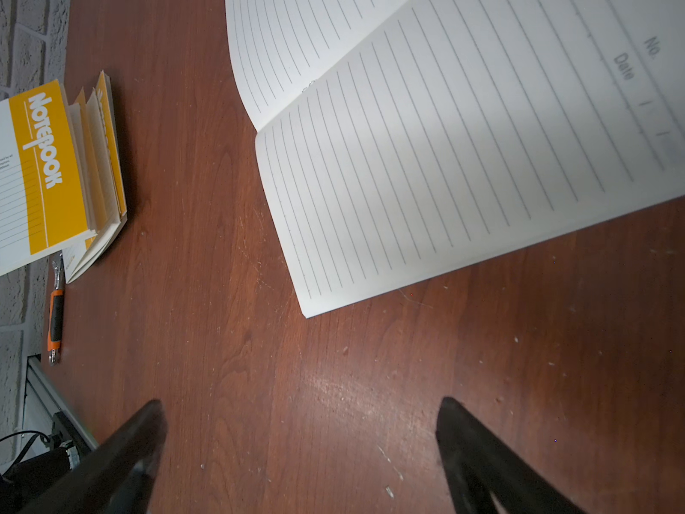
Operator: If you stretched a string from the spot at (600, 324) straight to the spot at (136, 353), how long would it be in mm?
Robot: 382 millimetres.
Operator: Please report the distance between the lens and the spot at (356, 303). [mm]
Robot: 174 millimetres.
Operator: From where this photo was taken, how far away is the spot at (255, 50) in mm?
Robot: 210 millimetres.
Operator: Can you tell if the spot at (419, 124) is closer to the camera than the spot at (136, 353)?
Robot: Yes.
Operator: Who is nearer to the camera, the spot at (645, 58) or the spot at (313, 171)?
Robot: The spot at (645, 58).
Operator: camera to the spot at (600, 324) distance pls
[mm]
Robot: 126 millimetres.
